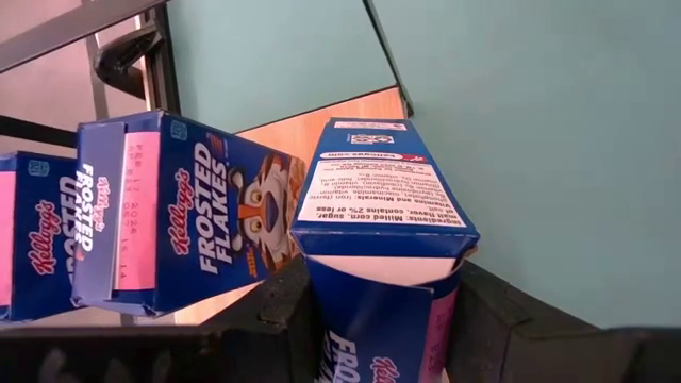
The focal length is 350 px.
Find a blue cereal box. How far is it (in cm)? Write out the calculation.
Position in the image: (384, 232)
Opposite edges: (302, 250), (471, 250)
Apparent size = 471 − 302 = 169 px
Real size ≈ 3.5 cm
Distance = focal length × real size ÷ apparent size = 350 × 3.5 ÷ 169 = 7.2 cm
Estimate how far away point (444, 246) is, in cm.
7.1
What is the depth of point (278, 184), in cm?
19.6
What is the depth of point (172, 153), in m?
0.125
